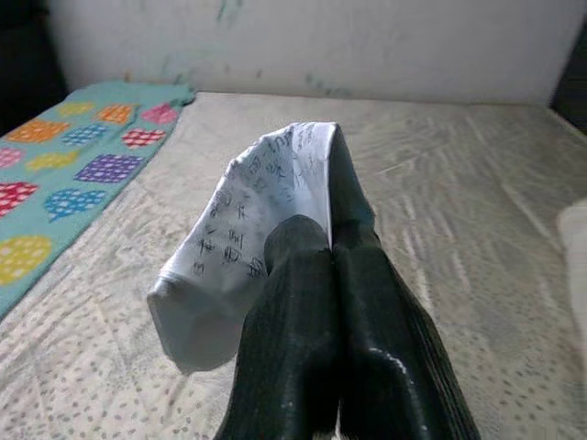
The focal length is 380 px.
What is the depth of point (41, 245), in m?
0.71
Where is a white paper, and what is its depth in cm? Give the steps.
Location: (245, 241)
Opposite edges: (161, 343), (333, 137)
Size in the image = sqrt((333 - 161)^2 + (343 - 137)^2) = 268 px
Real size: about 6.9 cm
Distance = focal length * real size / size in the image = 380 * 6.9 / 268 = 9.8 cm
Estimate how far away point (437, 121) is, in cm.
118.0
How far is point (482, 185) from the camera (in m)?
0.88
